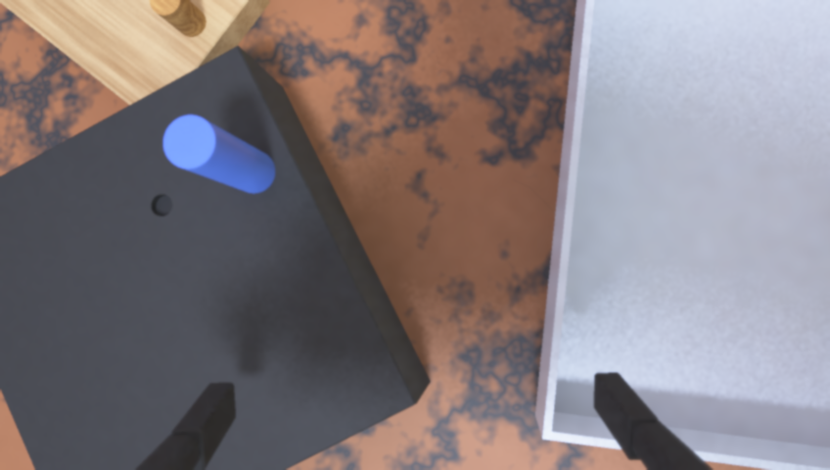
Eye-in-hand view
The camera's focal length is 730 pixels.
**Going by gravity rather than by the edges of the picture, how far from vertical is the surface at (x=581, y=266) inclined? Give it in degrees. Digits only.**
90

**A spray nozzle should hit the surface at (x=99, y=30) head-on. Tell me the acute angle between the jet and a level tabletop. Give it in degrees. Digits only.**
90

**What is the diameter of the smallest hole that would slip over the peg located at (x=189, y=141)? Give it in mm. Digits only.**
12

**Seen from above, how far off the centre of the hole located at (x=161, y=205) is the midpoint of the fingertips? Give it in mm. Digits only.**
87

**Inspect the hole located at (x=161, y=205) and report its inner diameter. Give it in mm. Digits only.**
6

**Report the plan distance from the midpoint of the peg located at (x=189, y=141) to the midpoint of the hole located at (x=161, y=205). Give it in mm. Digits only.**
28

